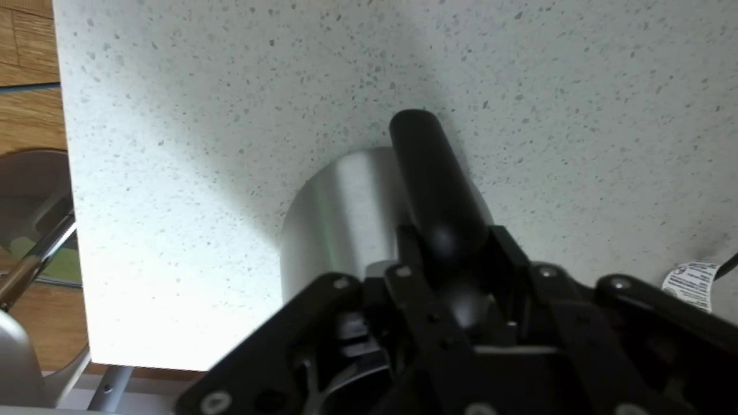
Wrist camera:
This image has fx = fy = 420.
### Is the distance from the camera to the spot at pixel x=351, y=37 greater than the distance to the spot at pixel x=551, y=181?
no

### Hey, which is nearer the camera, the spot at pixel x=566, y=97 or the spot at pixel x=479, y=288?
spot at pixel x=479, y=288

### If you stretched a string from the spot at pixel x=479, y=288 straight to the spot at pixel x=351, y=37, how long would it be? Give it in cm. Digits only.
17.3

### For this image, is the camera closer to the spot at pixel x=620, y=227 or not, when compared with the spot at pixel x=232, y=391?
no

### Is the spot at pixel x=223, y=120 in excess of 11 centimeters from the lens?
yes

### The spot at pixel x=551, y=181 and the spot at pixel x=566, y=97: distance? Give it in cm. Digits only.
6.6

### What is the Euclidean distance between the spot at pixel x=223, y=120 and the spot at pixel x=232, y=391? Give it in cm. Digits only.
22.4

